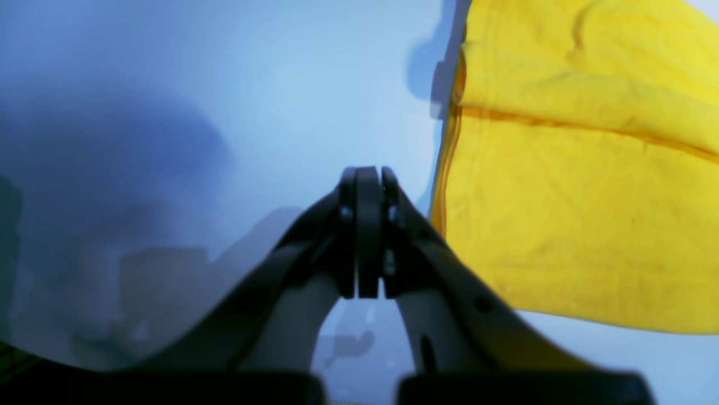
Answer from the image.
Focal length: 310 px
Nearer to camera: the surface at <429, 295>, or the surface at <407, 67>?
The surface at <429, 295>
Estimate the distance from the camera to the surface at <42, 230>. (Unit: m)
0.194 metres
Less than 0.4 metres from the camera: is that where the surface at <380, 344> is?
Yes
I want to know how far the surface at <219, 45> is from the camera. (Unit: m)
0.193 metres
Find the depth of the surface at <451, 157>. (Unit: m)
0.195 metres
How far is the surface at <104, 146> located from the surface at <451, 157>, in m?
0.222 metres
